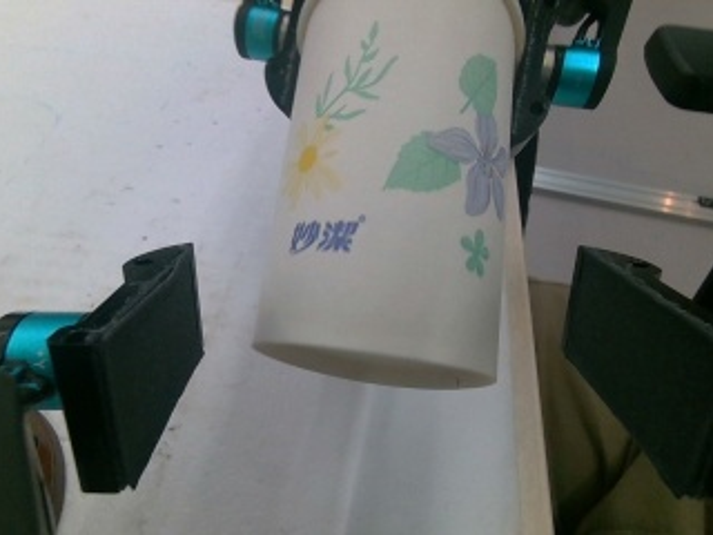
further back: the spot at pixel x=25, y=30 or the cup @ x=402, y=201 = spot at pixel x=25, y=30
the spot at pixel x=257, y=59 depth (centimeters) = 14.7
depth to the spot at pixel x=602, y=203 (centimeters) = 114.9
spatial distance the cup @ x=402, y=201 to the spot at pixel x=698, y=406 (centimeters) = 5.5
